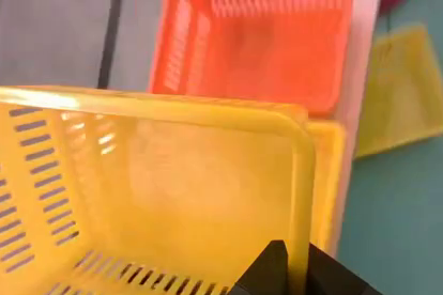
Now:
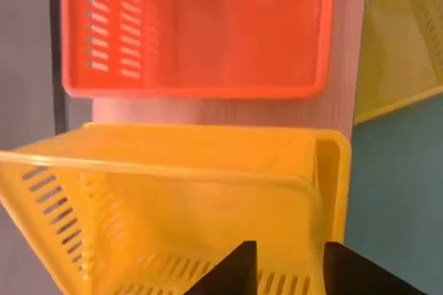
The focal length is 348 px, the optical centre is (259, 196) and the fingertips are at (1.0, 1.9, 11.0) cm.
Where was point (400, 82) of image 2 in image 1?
[397, 127]
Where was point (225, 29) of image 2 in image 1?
[265, 66]
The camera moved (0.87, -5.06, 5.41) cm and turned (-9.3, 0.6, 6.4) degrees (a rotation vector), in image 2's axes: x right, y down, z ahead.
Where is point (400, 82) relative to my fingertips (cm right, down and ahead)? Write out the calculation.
Same point in image 1: (397, 127)
Lens distortion: small
Without the rotation = (397, 127) rotated by (9.3, -0.6, -6.4) degrees = (388, 50)
Disparity in y = 50 - 82 = -32 px
Pixels from centre = 50 - 196 = -146 px
Depth = (focal length * move down - pixels from centre * move ahead) / disparity = (348 * (-5.06) - (-146) * 5.41) / (-32) = (-1760.88 - (-789.86)) / (-32) = -971.02 / (-32) = 30.3 cm
Right of the camera = (x - centre x) * depth / focal length = (400 - 259) * 30.3 / 348 = 12.3 cm
Down from the camera = (y - centre y) * depth / focal length = (82 - 196) * 30.3 / 348 = -9.9 cm
Offset = (right, down, depth) - fingertips = (12.3, -9.9, 30.3) - (1.0, 1.9, 11.0) = (11.3, -11.8, 19.3) cm
Is that point where the fingertips would close? no
